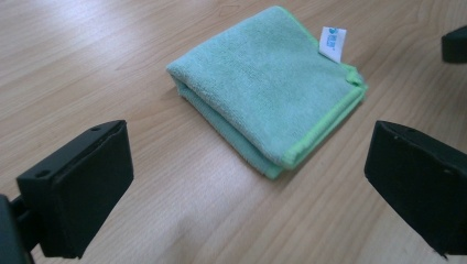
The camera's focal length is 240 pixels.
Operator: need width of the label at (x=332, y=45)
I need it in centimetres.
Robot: 2 cm
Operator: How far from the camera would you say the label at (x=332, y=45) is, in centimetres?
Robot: 21 cm
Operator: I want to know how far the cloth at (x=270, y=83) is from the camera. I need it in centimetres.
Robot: 19 cm
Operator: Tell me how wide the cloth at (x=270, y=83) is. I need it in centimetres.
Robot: 12 cm
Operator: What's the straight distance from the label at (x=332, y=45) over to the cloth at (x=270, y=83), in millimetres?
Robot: 74 mm
